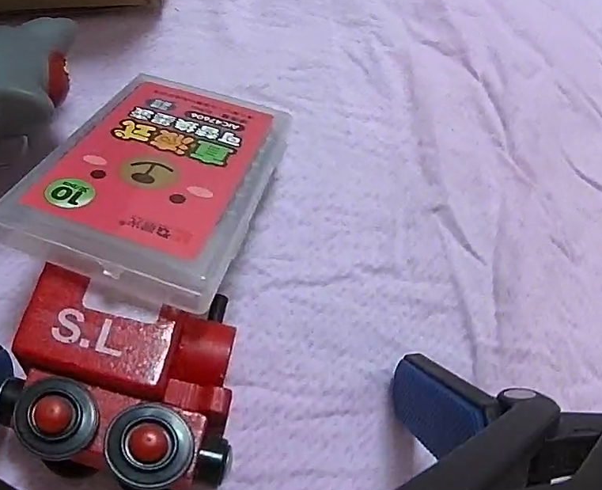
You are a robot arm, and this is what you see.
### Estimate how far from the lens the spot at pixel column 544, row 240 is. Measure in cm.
18.3 centimetres

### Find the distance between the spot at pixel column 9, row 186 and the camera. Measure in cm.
16.4 centimetres

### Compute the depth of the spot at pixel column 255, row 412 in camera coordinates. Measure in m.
0.145 metres

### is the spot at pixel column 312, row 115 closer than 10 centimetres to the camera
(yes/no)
No

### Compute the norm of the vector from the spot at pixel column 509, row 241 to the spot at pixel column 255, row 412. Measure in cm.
9.6 centimetres

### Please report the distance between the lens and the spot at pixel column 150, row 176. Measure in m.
0.142 metres

